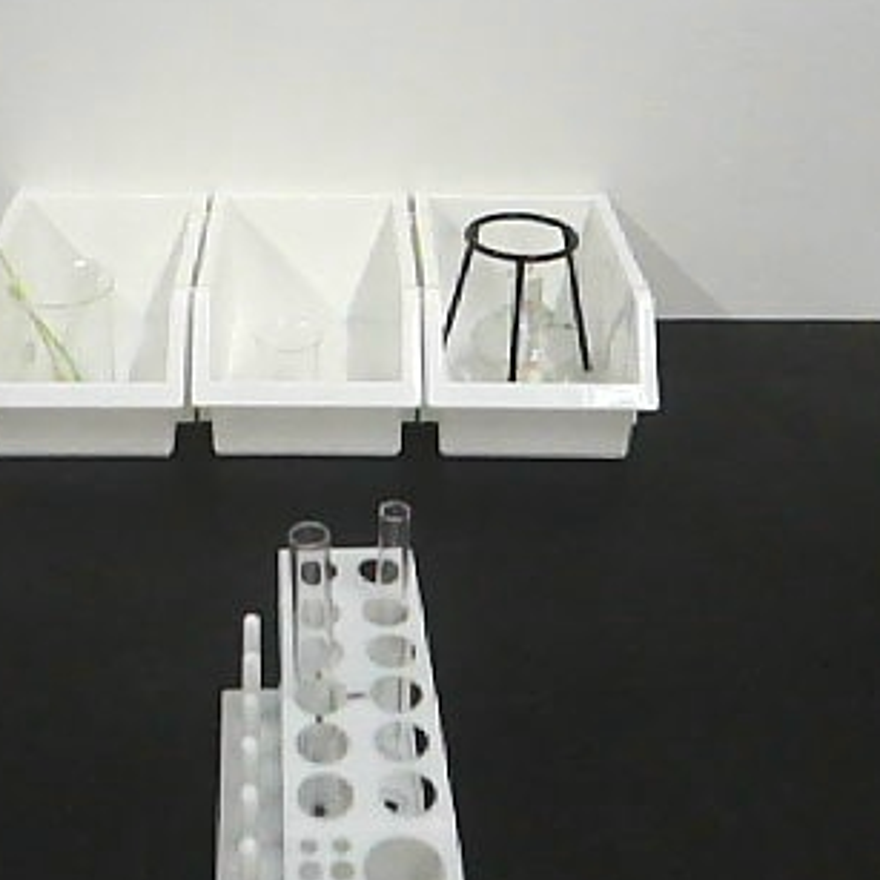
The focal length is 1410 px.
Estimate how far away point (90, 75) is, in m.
1.071
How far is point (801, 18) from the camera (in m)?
1.057
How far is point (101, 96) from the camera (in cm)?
107.7
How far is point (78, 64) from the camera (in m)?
1.069
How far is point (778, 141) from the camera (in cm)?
109.3
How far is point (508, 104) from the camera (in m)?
1.075
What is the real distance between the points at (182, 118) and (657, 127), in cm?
36.6
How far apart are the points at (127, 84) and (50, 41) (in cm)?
6.5
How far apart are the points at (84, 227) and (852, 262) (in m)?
0.617
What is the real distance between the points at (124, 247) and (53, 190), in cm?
7.1
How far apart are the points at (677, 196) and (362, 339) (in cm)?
27.2
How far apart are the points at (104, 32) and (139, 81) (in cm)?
4.4
